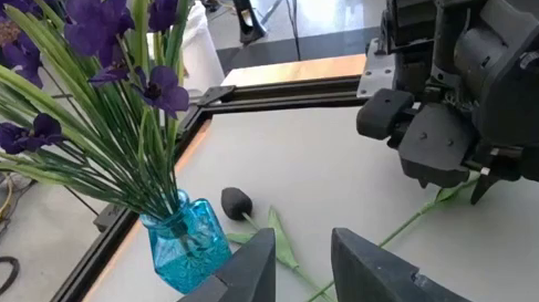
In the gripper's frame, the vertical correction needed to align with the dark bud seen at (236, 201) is 0.110 meters down.
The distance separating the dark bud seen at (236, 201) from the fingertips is 0.333 meters.
